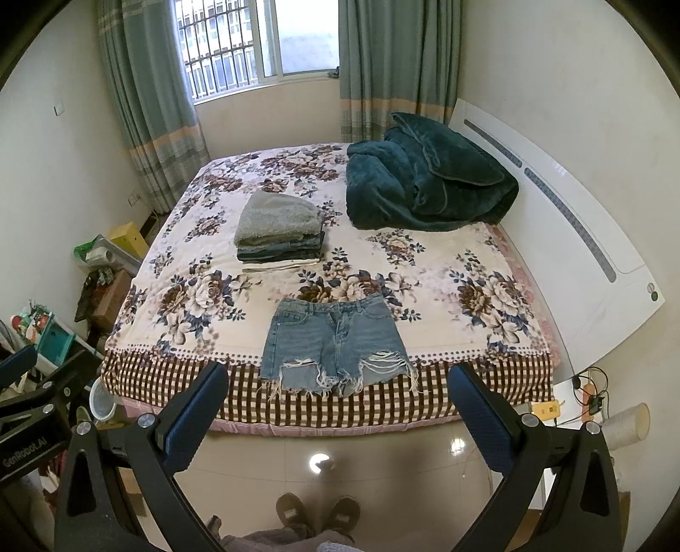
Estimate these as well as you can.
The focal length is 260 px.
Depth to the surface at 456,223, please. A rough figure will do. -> Somewhere near 117 cm.
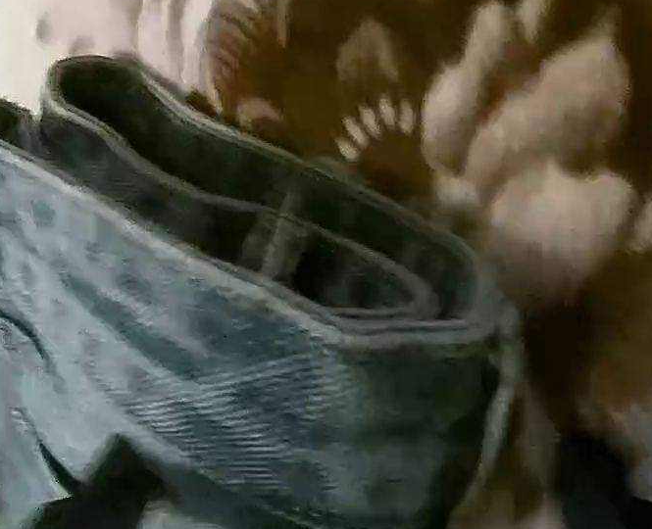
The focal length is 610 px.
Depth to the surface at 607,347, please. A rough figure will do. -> Somewhere near 11 cm.
